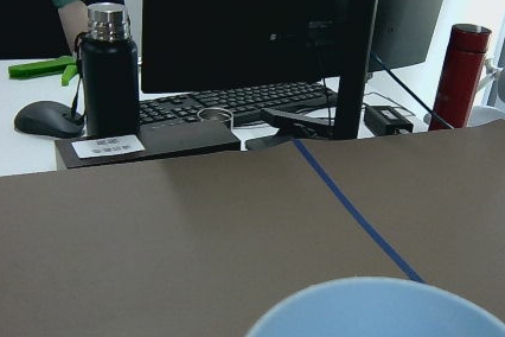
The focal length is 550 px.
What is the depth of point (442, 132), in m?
0.793
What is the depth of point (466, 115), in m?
0.887
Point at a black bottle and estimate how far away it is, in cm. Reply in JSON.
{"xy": [107, 46], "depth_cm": 66.5}
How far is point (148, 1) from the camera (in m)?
0.629
